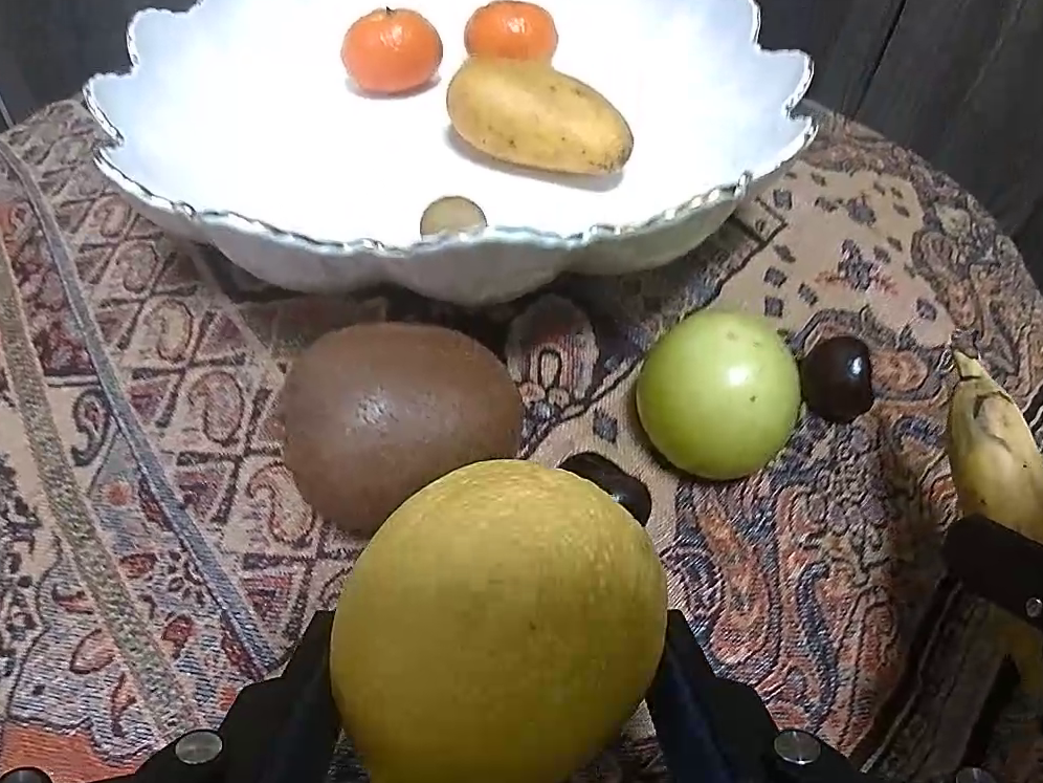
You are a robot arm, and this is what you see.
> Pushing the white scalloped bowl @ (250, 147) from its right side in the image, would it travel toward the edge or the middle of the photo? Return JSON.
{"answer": "the edge"}
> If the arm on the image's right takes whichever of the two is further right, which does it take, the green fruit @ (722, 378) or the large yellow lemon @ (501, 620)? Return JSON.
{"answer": "the green fruit"}
